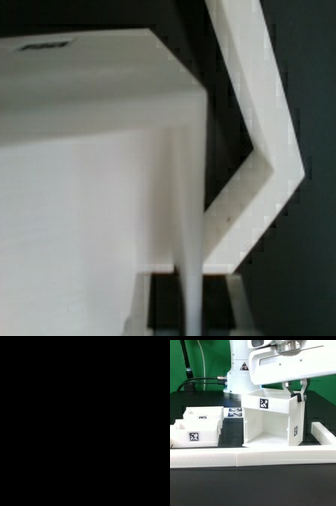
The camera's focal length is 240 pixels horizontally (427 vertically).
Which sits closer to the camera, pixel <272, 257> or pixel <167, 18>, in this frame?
Pixel <167, 18>
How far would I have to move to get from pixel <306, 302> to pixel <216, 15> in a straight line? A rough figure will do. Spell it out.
One hundred ninety-seven millimetres
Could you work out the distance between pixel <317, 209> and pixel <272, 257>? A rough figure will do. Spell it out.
Fifty millimetres
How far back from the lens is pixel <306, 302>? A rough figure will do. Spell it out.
Two hundred forty-seven millimetres
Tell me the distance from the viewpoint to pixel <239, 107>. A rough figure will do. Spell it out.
One hundred eighty-eight millimetres
